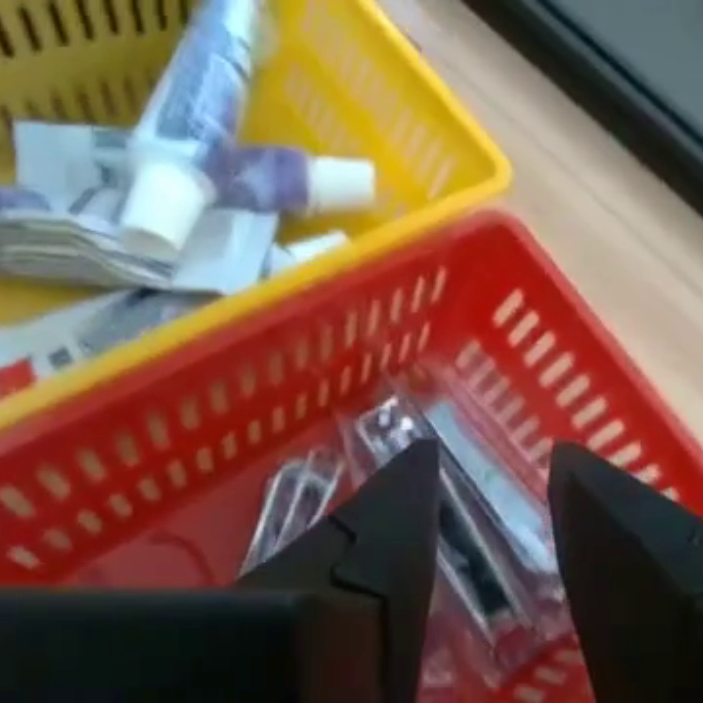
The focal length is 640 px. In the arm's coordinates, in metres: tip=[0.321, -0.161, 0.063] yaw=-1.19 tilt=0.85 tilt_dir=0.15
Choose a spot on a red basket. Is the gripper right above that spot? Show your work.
Red basket: at (219, 420)
Where the gripper would land: (418, 541)
Gap right in the picture: about -0.054 m
Gap up in the picture: about 0.019 m
Picture right, in the arm's axes = (cos(yaw), sin(yaw)) = (cos(-1.19), sin(-1.19)) = (0.372, -0.928)
Picture up, in the arm's axes = (-sin(yaw), cos(yaw)) = (0.928, 0.372)
Move = gap right * picture right + gap up * picture up = -0.054 * (0.372, -0.928) + 0.019 * (0.928, 0.372) = (-0.002, 0.057) m
Target = tip + move = (0.321, -0.161) + (-0.002, 0.057) = (0.319, -0.104) m
Length of the move = sqrt((-0.002)^2 + 0.057^2) = 0.057 m
Lined up (within 0.02 m)? 0.057 >= 0.02, so no
